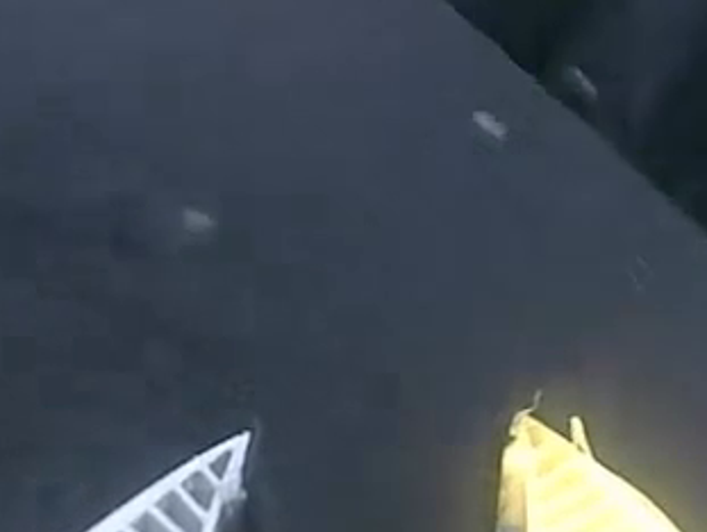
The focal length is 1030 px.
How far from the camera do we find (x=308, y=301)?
261 millimetres

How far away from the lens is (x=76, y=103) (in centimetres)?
26.1

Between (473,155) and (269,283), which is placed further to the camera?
(473,155)

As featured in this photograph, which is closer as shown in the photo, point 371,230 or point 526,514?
point 526,514

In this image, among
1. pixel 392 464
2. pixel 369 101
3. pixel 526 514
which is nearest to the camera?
pixel 526 514

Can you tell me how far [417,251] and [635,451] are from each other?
0.085 meters

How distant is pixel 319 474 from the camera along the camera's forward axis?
0.230 meters

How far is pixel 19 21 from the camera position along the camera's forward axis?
26.9cm

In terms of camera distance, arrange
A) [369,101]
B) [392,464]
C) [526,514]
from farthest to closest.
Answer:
[369,101]
[392,464]
[526,514]

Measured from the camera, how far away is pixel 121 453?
8.19 inches

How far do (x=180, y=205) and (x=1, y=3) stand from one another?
0.071 metres

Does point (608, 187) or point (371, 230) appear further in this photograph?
point (608, 187)

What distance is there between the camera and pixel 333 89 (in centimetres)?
32.3

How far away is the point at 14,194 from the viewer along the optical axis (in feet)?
0.766

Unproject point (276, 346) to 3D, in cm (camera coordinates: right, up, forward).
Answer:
(-1.8, -1.9, 24.6)

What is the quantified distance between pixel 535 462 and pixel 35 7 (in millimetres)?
204

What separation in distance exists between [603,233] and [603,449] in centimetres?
9.4

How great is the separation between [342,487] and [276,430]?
20 mm

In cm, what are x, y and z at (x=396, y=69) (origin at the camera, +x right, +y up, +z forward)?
(1.5, 6.6, 34.9)

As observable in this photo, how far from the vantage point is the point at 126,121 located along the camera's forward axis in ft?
0.874

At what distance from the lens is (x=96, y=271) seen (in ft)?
0.762

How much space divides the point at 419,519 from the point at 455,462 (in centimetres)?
2.2

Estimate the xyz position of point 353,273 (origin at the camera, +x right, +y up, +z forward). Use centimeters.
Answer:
(0.0, -0.2, 27.6)
